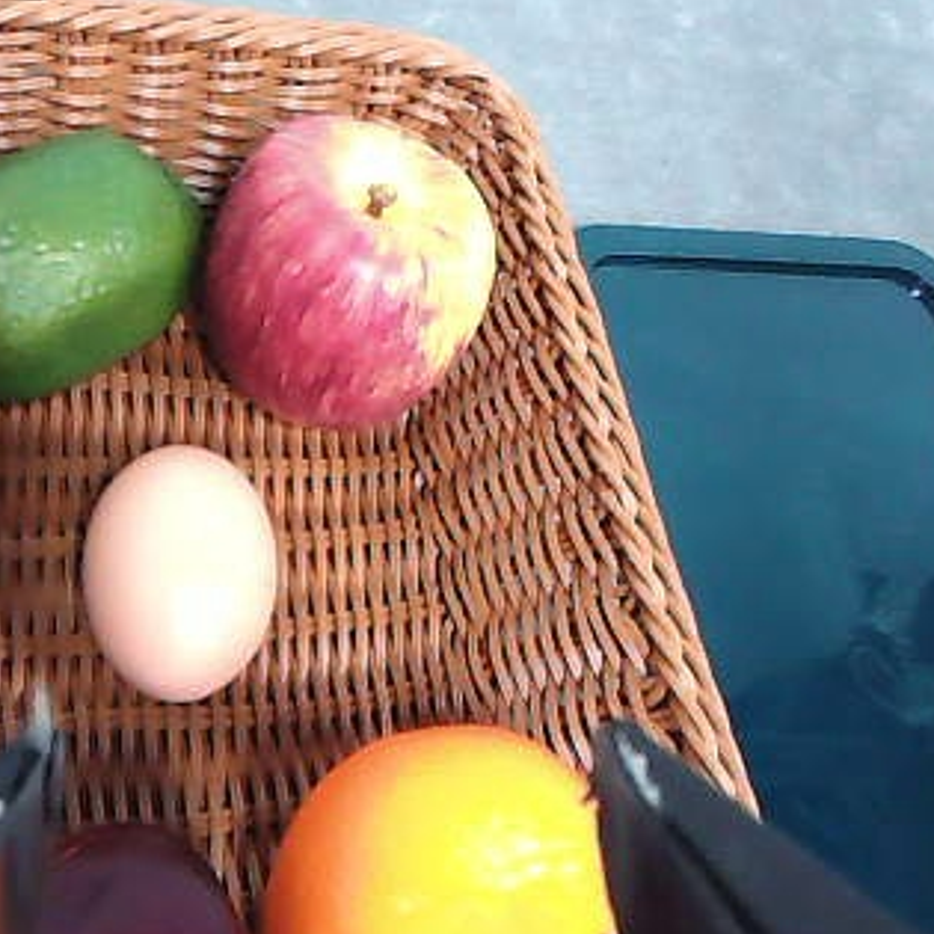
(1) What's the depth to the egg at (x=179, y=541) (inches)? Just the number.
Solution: 12
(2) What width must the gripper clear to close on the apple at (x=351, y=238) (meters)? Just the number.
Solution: 0.07
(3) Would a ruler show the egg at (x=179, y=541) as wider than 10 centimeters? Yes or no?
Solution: No
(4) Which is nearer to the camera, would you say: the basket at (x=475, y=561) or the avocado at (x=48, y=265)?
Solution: avocado
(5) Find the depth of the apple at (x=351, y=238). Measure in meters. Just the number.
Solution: 0.31
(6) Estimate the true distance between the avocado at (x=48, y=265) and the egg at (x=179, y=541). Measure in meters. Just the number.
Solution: 0.07
